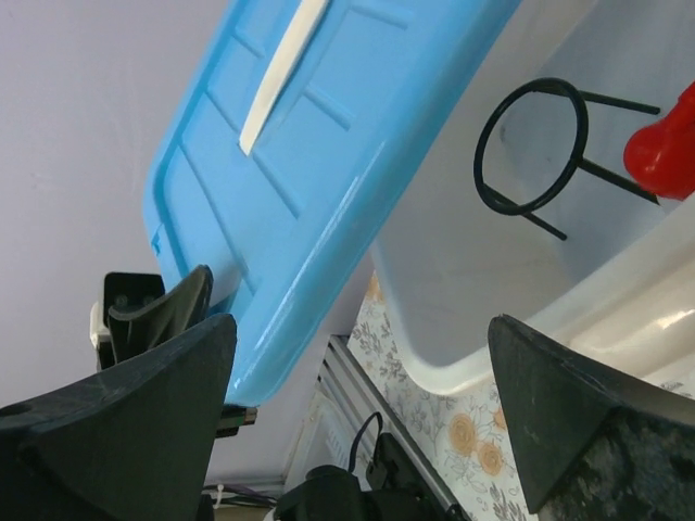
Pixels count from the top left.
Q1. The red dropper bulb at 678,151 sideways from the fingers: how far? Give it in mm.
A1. Probably 121 mm to the right.

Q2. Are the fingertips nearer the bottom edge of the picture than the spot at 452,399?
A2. No.

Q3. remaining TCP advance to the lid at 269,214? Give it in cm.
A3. Approx. 7 cm.

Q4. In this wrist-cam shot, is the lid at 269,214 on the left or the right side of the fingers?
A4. It's left for the lid at 269,214.

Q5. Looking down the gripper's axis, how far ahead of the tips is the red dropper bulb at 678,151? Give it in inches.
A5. About 3 in.

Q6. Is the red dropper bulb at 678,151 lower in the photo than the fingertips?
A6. No.

